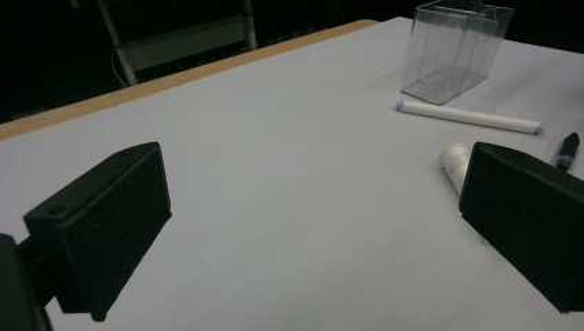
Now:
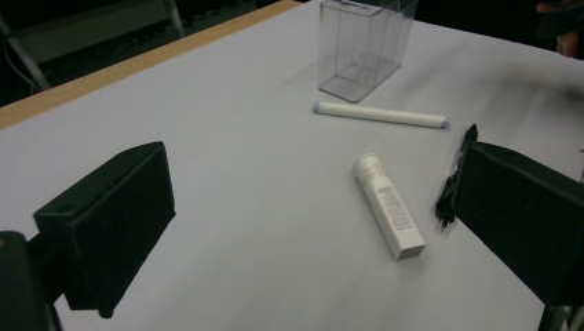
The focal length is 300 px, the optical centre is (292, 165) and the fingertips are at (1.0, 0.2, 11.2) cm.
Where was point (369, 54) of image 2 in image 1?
[455, 66]
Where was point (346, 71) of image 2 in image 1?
[429, 78]
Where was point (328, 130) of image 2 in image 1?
[411, 126]
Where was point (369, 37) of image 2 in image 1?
[458, 51]
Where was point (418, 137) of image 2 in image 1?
[507, 139]
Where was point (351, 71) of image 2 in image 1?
[435, 78]
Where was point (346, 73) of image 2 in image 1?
[429, 80]
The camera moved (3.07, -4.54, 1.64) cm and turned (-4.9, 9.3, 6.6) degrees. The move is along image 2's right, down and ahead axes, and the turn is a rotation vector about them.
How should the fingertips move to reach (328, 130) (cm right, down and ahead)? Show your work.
Same point in image 1: (411, 126)
Lens distortion: small
With the camera's turn undone = (411, 126) rotated by (4.9, -9.3, -6.6) degrees = (353, 92)
Parallax in y = 92 - 130 = -38 px
Pixels from centre = 92 - 165 = -73 px
Depth = (focal length * move down - pixels from centre * move ahead) / parallax = (300 * (-4.54) - (-73) * 1.64) / (-38) = (-1362 - (-119.72)) / (-38) = -1242.28 / (-38) = 32.7 cm
Right of the camera = (x - centre x) * depth / focal length = (328 - 292) * 32.7 / 300 = 3.9 cm
Down from the camera = (y - centre y) * depth / focal length = (130 - 165) * 32.7 / 300 = -3.8 cm
From the fingertips = (right, down, depth) - fingertips = (3.9, -3.8, 32.7) - (1.0, 0.2, 11.2) = (2.9, -4.0, 21.5) cm
If I closed now, would that point be between the fingertips? no
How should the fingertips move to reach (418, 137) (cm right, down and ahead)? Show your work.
Same point in image 1: (507, 139)
Lens distortion: small
With the camera's turn undone = (507, 139) rotated by (4.9, -9.3, -6.6) degrees = (438, 97)
Parallax in y = 97 - 137 = -40 px
Pixels from centre = 97 - 165 = -68 px
Depth = (focal length * move down - pixels from centre * move ahead) / parallax = (300 * (-4.54) - (-68) * 1.64) / (-40) = (-1362 - (-111.52)) / (-40) = -1250.48 / (-40) = 31.3 cm
Right of the camera = (x - centre x) * depth / focal length = (418 - 292) * 31.3 / 300 = 13.1 cm
Down from the camera = (y - centre y) * depth / focal length = (137 - 165) * 31.3 / 300 = -2.9 cm
From the fingertips = (right, down, depth) - fingertips = (13.1, -2.9, 31.3) - (1.0, 0.2, 11.2) = (12.1, -3.1, 20.1) cm
If I closed now, would that point be between the fingertips? no
